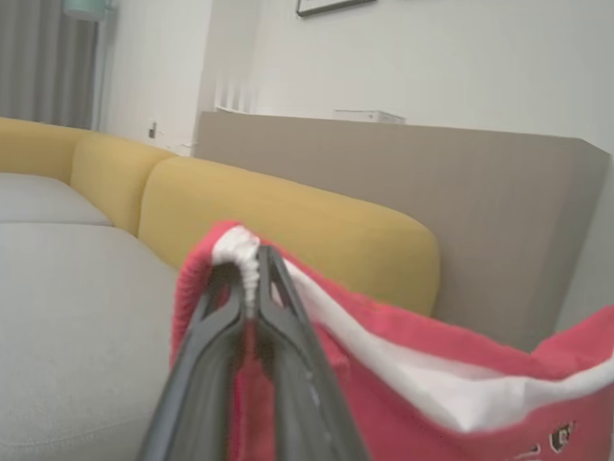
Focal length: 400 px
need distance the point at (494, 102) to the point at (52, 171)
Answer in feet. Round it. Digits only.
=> 8
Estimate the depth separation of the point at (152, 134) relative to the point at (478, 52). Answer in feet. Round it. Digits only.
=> 3
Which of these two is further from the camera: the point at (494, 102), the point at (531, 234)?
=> point at (494, 102)
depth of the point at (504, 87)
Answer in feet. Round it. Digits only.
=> 4
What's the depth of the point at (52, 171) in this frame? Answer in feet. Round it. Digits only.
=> 8
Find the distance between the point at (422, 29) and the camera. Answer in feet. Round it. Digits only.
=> 4
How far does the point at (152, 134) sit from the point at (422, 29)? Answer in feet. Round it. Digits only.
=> 5
